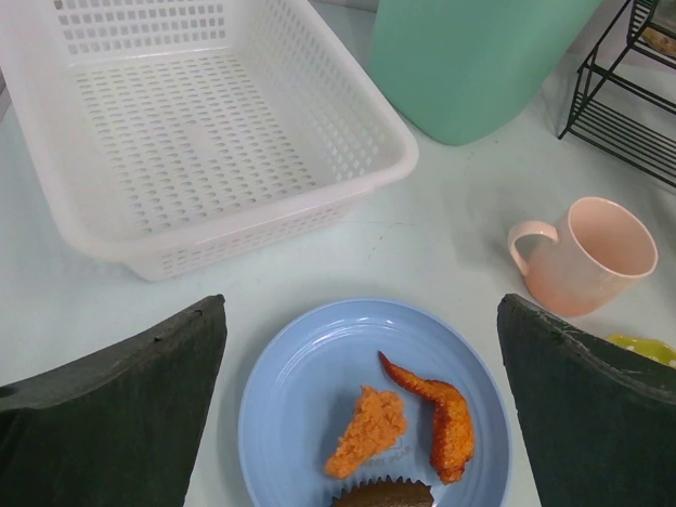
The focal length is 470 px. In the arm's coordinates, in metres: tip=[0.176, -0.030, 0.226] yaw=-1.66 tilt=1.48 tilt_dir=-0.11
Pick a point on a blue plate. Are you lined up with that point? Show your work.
Blue plate: pixel (320, 358)
Where the gripper would land if it went straight down: (293, 450)
Offset right in the picture ≈ 0.015 m
Offset up in the picture ≈ 0.068 m
Picture right, in the arm's axes = (cos(yaw), sin(yaw)) = (cos(-1.66), sin(-1.66)) = (-0.089, -0.996)
Picture up, in the arm's axes = (-sin(yaw), cos(yaw)) = (0.996, -0.089)
Move = offset right · picture right + offset up · picture up = 0.015 · (-0.089, -0.996) + 0.068 · (0.996, -0.089) = (0.066, -0.021) m
New position = tip + move = (0.176, -0.030) + (0.066, -0.021) = (0.242, -0.051) m
Length of the move = √(0.066² + (-0.021)²) = 0.069 m
Lined up (within 0.02 m)? 0.069 ≥ 0.02, so no
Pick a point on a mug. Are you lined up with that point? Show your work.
Mug: pixel (587, 278)
Where the gripper would land if it went straight down: (293, 450)
Offset right in the picture ≈ 0.233 m
Offset up in the picture ≈ 0.134 m
Picture right, in the arm's axes = (cos(yaw), sin(yaw)) = (cos(-1.66), sin(-1.66)) = (-0.089, -0.996)
Picture up, in the arm's axes = (-sin(yaw), cos(yaw)) = (0.996, -0.089)
Move = offset right · picture right + offset up · picture up = 0.233 · (-0.089, -0.996) + 0.134 · (0.996, -0.089) = (0.113, -0.244) m
New position = tip + move = (0.176, -0.030) + (0.113, -0.244) = (0.289, -0.274) m
Length of the move = √(0.113² + (-0.244)²) = 0.269 m
Lined up (within 0.02 m)? 0.269 ≥ 0.02, so no
